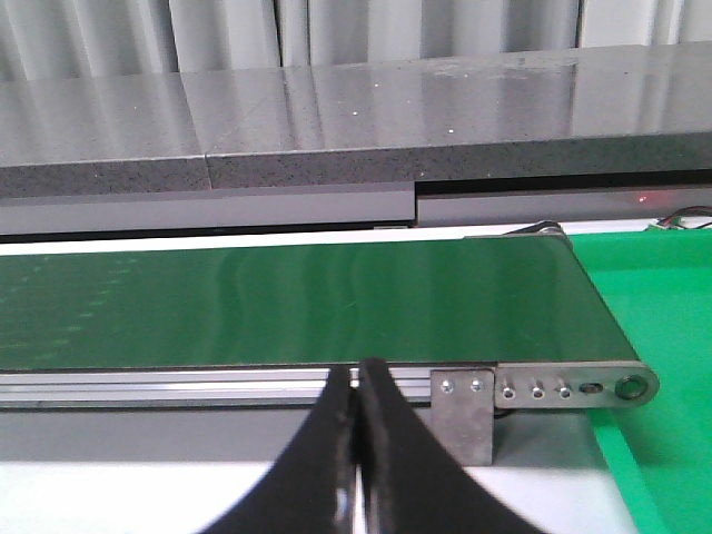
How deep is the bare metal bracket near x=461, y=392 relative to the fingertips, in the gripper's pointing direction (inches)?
6.1 in
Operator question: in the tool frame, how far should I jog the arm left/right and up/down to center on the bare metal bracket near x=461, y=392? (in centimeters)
right by 5.5 cm, then down by 10.3 cm
